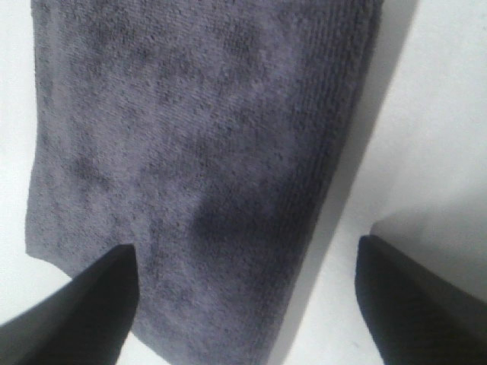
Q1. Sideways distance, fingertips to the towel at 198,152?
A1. Left by 16mm.

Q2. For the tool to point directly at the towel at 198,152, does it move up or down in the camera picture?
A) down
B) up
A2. B) up

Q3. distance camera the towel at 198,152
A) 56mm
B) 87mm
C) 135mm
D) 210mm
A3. C) 135mm

